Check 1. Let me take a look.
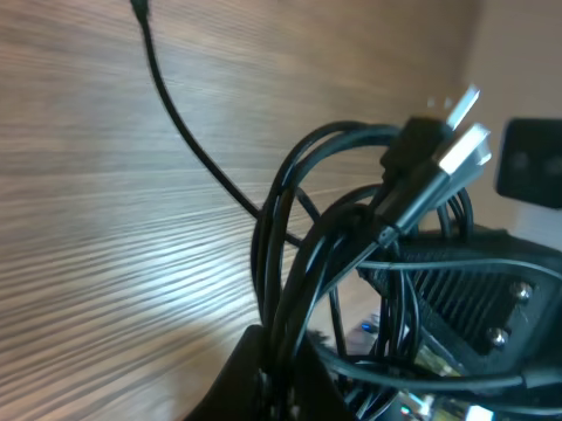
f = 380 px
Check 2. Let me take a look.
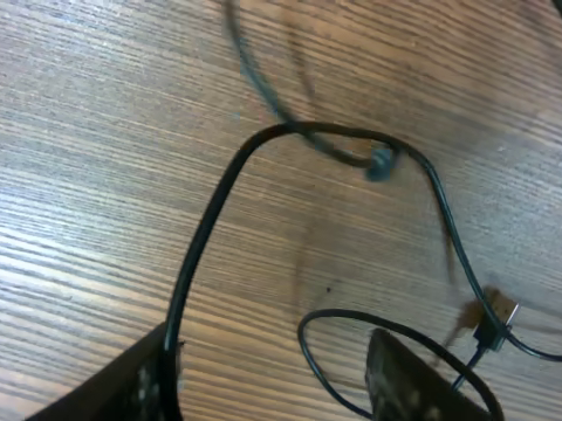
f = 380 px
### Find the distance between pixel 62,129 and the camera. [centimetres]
16.1 cm

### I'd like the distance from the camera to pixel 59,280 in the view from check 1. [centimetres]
23.0 cm

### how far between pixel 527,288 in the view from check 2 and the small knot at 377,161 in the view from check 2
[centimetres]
11.2 cm

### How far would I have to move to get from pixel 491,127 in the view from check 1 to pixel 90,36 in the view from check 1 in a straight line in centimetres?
72.1 cm

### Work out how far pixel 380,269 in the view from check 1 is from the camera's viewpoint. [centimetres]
14.5 cm

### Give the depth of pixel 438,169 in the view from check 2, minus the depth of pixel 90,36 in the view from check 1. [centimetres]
-2.7 cm

